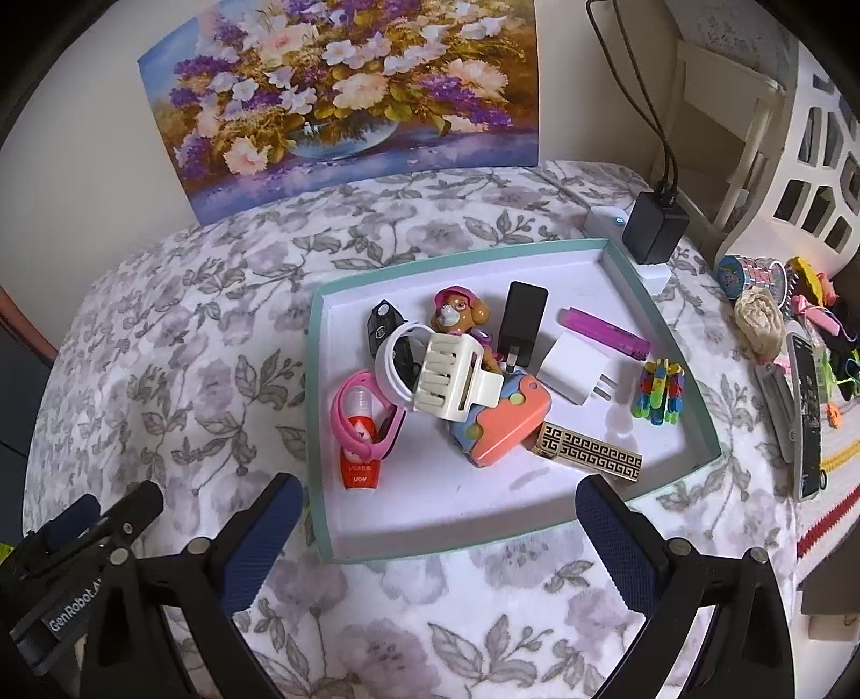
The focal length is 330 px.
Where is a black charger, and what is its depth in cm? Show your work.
Location: (523, 318)
Edges: (501, 321), (538, 330)
Size in pixels = sqrt((538 - 501)**2 + (330 - 321)**2) = 38 px
True size ~ 2.7 cm
Depth = focal length * true size / size in pixels = 330 * 2.7 / 38 = 23.4 cm
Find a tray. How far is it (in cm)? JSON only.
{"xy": [317, 430], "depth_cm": 23.1}
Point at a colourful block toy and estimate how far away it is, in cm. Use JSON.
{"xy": [661, 390], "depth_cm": 19.7}
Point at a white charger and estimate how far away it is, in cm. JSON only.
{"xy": [575, 371], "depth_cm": 21.7}
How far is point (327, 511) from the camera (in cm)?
21.0
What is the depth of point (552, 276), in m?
0.294
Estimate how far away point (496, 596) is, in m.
0.180
